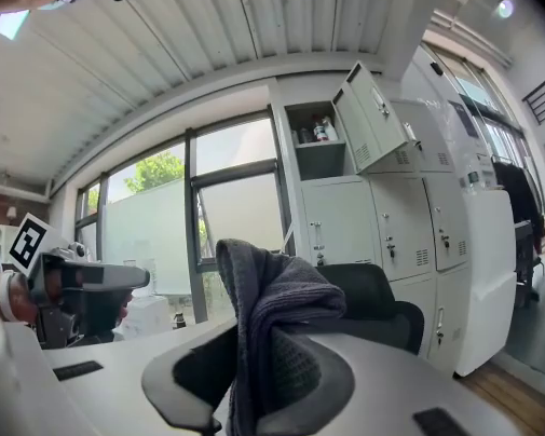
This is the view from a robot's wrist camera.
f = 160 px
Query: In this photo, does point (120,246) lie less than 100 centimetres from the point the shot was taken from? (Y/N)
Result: N.
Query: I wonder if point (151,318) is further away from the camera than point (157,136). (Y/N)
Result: N.
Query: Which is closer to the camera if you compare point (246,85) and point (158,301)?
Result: Point (158,301).
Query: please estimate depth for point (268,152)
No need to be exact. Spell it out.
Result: One hundred sixty-two centimetres.
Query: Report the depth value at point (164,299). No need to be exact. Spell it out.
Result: One hundred three centimetres.
